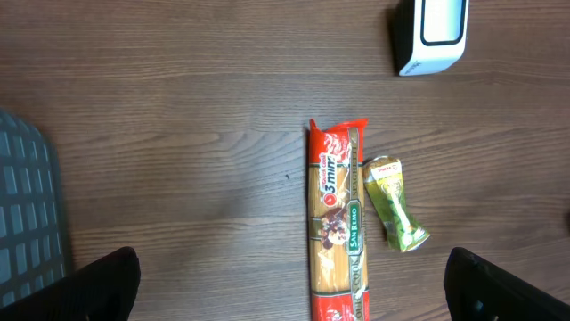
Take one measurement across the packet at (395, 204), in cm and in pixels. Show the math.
Actual span ≈ 14.0 cm
Edges: (376, 157), (413, 249)
Span in the image = √((413 - 376)² + (249 - 157)²) = 99 px
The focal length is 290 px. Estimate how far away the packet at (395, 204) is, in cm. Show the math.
Distance = focal length × actual span / span in the image = 290 × 14.0 / 99 = 41.0 cm
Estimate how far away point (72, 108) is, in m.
0.39
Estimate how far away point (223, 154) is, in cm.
42.1
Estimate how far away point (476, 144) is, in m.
0.50
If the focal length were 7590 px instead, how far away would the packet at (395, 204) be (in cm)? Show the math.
Distance = focal length × actual span / span in the image = 7590 × 14.0 / 99 = 1073.3 cm
